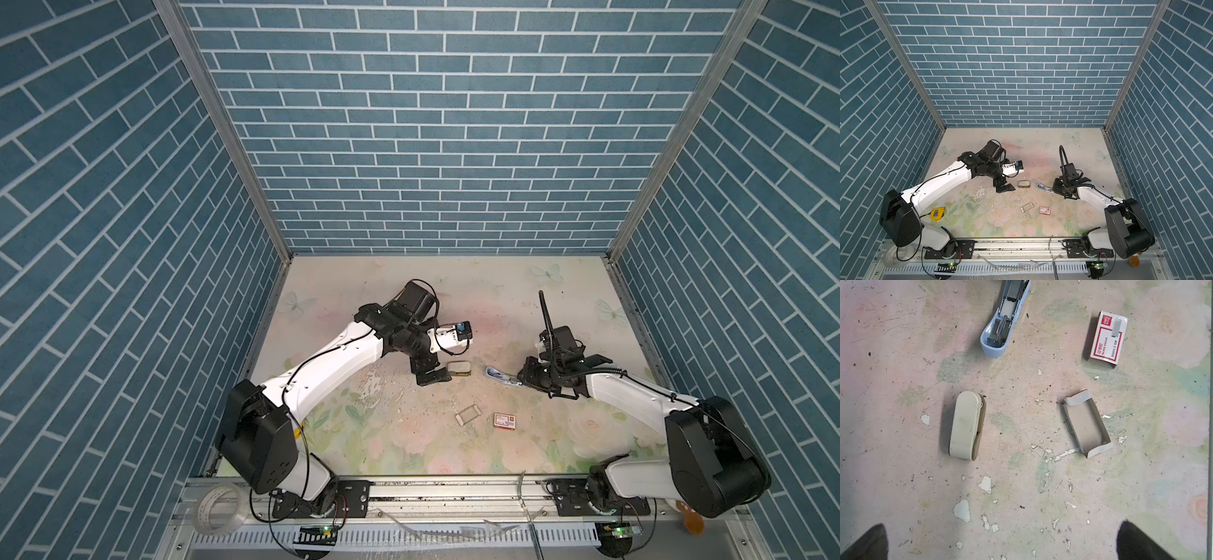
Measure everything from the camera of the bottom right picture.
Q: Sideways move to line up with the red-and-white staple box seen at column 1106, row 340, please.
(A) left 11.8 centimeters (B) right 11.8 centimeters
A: (B) right 11.8 centimeters
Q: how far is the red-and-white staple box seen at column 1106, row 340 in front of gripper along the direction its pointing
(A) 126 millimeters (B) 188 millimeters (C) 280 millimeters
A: (B) 188 millimeters
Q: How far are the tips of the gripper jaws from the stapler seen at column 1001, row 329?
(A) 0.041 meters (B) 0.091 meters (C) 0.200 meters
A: (C) 0.200 meters
